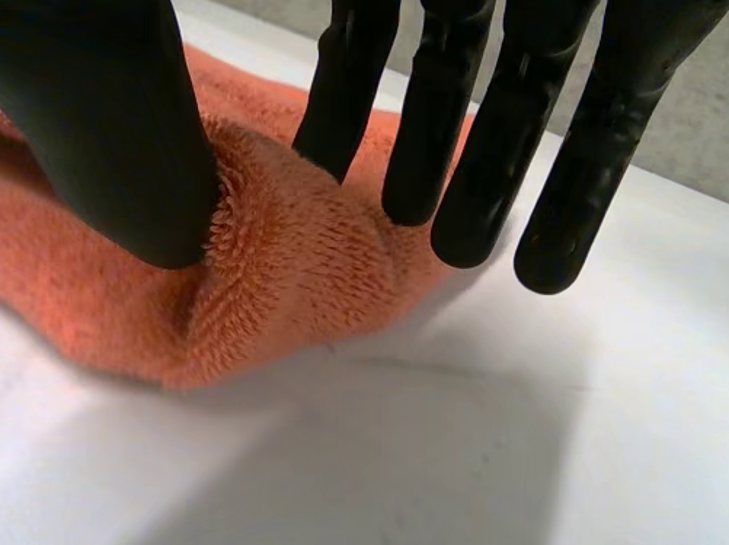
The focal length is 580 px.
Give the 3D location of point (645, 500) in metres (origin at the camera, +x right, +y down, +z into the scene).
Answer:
(0.075, 0.061, 0.151)

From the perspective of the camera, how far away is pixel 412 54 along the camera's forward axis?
2.159ft

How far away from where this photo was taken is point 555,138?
0.575 metres

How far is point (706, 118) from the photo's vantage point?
541 mm

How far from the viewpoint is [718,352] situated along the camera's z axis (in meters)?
0.221

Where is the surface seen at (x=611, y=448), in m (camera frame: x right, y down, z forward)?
(0.070, 0.050, 0.161)

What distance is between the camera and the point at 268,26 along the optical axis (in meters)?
0.711

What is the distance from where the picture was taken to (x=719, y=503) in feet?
0.512

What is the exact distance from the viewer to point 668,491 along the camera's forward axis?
0.506 ft

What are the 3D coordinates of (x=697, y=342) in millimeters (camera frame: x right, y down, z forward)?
(131, 27, 222)

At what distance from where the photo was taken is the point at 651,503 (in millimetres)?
150

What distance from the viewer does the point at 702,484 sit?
0.159 meters
